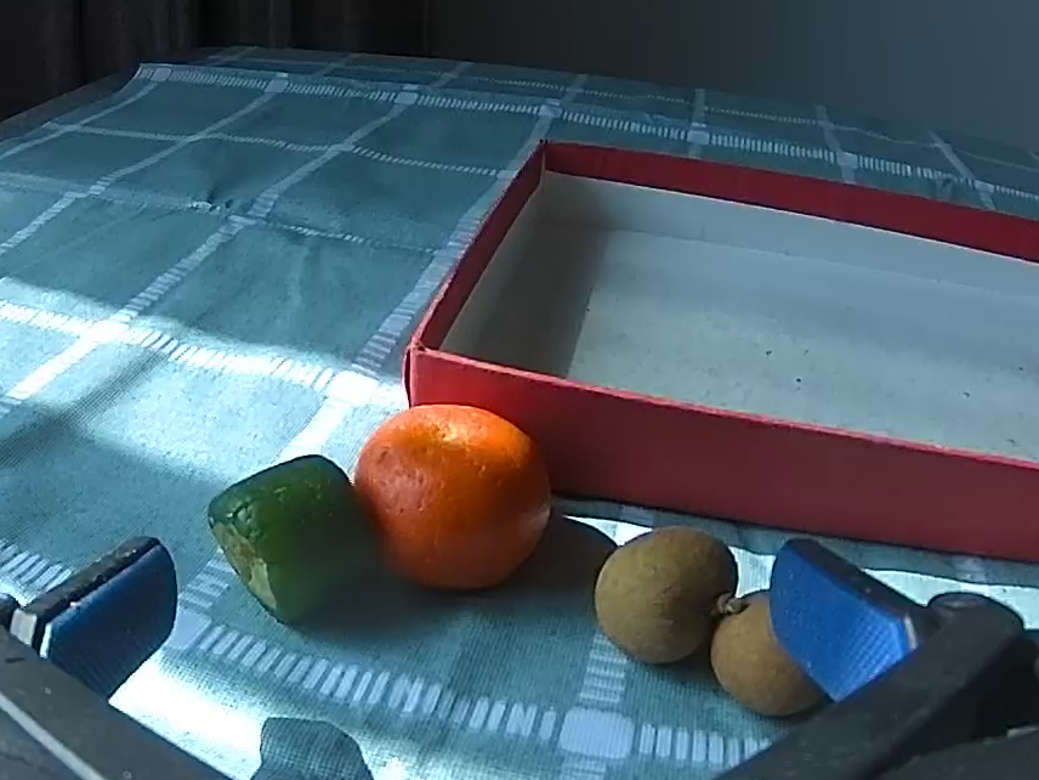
I need the width of the orange.
A) 2.4 in
B) 1.5 in
C) 3.9 in
Answer:
B
Quick one: depth of the green fruit chunk @ x=291, y=527?
A) 2.3 in
B) 1.3 in
C) 4.0 in
D) 7.0 in
Answer:
D
